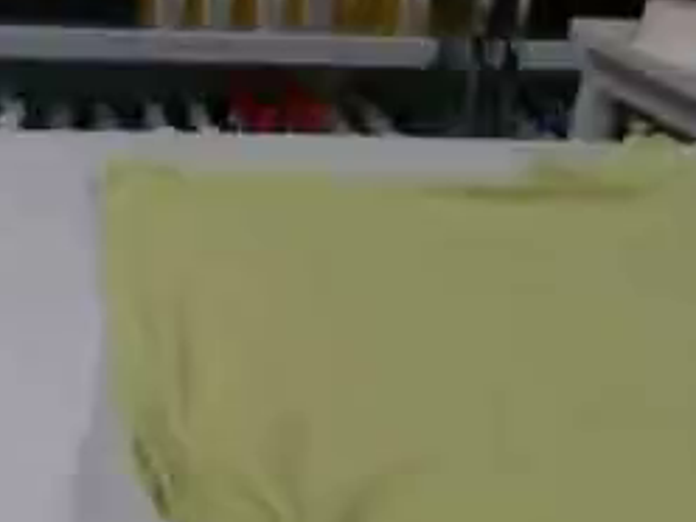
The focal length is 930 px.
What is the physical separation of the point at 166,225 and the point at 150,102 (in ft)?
3.52

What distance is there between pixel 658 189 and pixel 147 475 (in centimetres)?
46.3

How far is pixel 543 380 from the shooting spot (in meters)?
0.39

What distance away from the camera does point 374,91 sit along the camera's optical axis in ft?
5.39

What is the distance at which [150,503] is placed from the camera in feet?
0.95

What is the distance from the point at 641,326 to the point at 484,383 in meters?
0.11

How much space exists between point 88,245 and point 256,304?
10.8 centimetres

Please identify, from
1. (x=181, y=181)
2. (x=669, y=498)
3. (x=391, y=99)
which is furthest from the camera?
(x=391, y=99)

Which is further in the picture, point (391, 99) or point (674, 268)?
point (391, 99)

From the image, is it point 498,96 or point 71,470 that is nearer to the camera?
point 71,470

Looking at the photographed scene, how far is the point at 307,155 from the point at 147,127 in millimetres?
847

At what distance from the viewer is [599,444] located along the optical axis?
13.77 inches

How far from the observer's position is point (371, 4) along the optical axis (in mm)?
1418

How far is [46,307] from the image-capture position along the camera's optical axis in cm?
40.6

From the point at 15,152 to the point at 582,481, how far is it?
0.42 meters

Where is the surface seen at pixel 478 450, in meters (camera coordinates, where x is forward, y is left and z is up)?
(0.337, -0.047, -0.069)

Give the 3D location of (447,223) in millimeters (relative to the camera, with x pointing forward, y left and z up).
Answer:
(550, -56, 20)

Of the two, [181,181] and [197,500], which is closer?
[197,500]

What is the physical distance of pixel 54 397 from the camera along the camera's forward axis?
0.34 metres

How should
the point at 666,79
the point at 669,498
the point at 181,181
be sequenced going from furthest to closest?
the point at 666,79 → the point at 181,181 → the point at 669,498

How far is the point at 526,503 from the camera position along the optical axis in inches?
12.22

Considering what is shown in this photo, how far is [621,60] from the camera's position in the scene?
1224 millimetres

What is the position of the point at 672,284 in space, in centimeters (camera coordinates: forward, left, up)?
(50.1, -16.6, -1.4)
